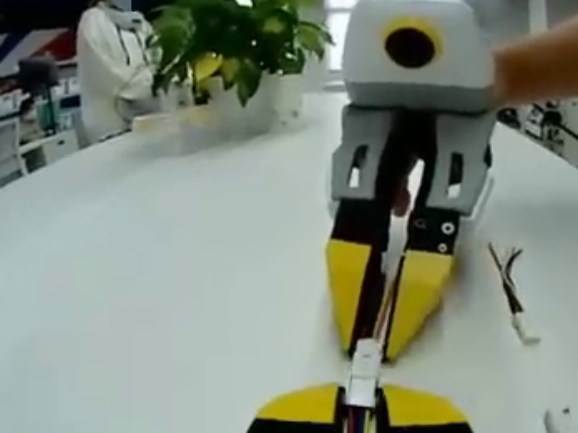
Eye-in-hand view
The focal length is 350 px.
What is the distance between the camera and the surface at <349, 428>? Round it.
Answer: 0.10 m.
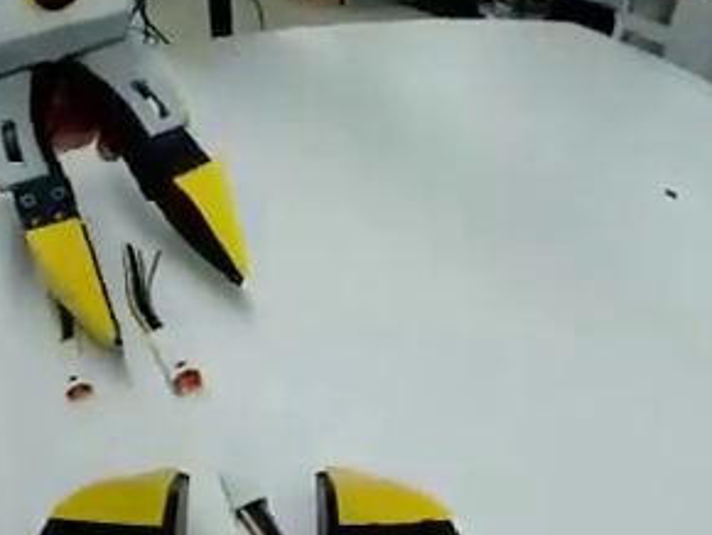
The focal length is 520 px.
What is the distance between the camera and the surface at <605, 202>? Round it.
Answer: 0.31 m.
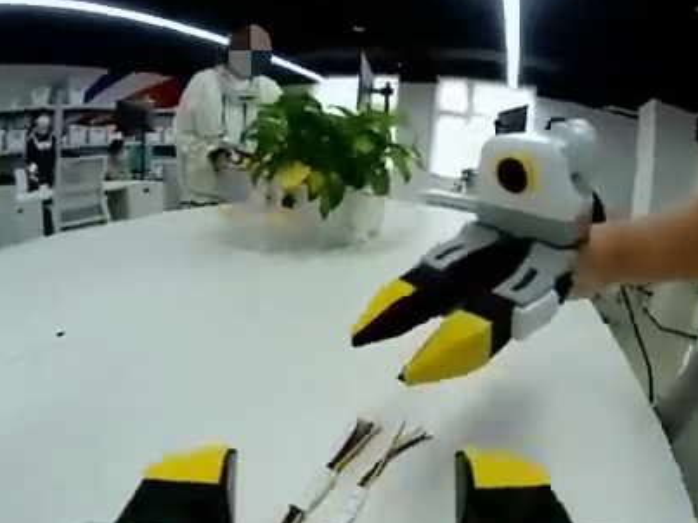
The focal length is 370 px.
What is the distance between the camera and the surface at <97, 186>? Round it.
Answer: 2.33 m.
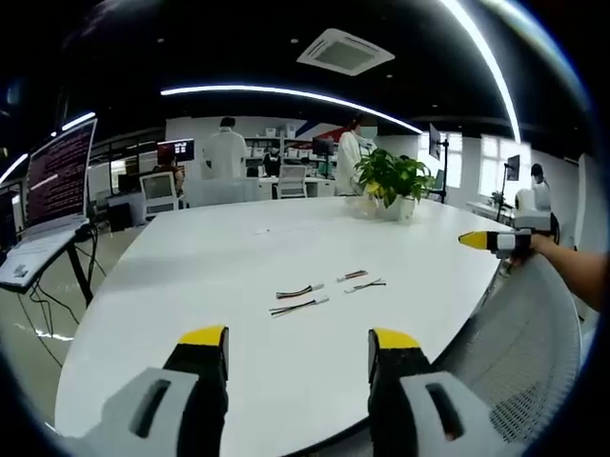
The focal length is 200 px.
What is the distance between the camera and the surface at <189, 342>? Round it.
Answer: 0.08 m.
